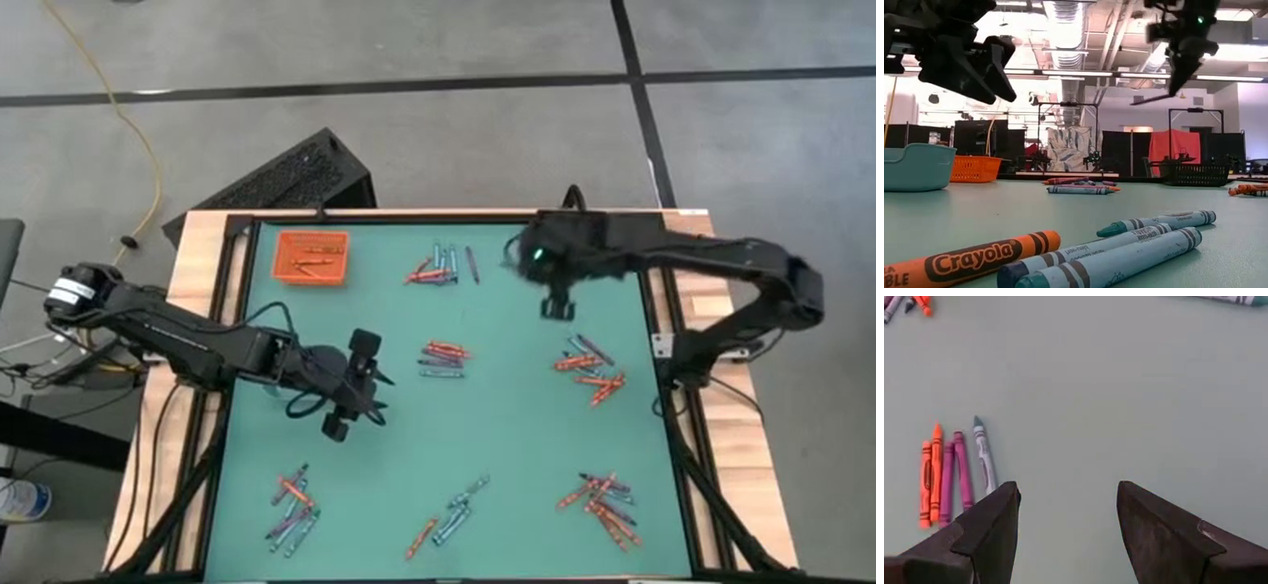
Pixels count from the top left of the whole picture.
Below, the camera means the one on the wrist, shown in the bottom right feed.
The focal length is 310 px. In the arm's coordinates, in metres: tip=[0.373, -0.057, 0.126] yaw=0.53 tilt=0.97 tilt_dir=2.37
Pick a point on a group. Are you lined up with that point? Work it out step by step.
Group: pixel (954, 471)
Where the gripper would land, going straight down: (1118, 559)
Error right in the picture ≈ -0.131 m
Error up in the picture ≈ 0.083 m
Picture right, in the arm's axes = (cos(yaw), sin(yaw)) = (cos(0.53), sin(0.53)) = (0.863, 0.506)
Picture up, in the arm's axes = (-sin(yaw), cos(yaw)) = (-0.506, 0.863)
Move = error right · picture right + error up · picture up = -0.131 · (0.863, 0.506) + 0.083 · (-0.506, 0.863) = (-0.155, 0.005) m
Target = tip + move = (0.373, -0.057) + (-0.155, 0.005) = (0.218, -0.052) m
Length of the move = √((-0.155)² + 0.005²) = 0.155 m
Lined up (within 0.02 m)? 0.155 ≥ 0.02, so no
